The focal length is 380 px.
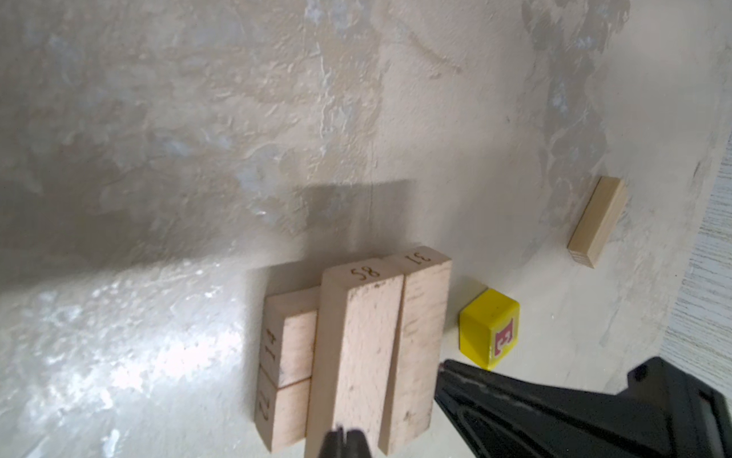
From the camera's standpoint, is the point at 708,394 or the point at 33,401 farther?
the point at 708,394

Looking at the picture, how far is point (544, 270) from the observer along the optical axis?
28.1 cm

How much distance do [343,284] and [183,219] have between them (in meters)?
0.050

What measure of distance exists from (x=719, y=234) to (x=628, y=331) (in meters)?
0.297

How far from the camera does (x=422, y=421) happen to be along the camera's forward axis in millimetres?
170

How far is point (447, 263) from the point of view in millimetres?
148

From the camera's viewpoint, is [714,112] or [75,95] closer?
[75,95]

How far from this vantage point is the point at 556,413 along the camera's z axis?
15.4 cm

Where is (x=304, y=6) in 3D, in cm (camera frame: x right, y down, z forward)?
(-1.9, -6.3, 11.1)

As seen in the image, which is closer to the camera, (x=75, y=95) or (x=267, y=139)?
(x=75, y=95)

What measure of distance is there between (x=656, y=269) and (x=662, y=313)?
0.484 ft

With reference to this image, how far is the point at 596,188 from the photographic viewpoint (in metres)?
0.299

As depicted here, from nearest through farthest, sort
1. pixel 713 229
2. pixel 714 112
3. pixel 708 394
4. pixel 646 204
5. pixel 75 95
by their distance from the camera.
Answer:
pixel 75 95
pixel 708 394
pixel 646 204
pixel 714 112
pixel 713 229

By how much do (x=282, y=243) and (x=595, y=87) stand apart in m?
0.233

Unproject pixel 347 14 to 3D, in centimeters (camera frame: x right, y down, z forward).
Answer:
(-0.7, -6.6, 12.1)

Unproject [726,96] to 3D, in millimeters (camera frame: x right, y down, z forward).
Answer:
(442, -155, 487)

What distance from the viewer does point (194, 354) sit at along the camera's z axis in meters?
0.124

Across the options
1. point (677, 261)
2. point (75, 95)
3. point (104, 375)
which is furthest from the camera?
point (677, 261)

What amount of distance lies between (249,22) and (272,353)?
9.8cm

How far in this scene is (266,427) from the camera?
14.0cm

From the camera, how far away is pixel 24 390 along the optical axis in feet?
0.315

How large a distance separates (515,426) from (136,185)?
0.150 meters

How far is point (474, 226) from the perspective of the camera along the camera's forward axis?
0.678ft
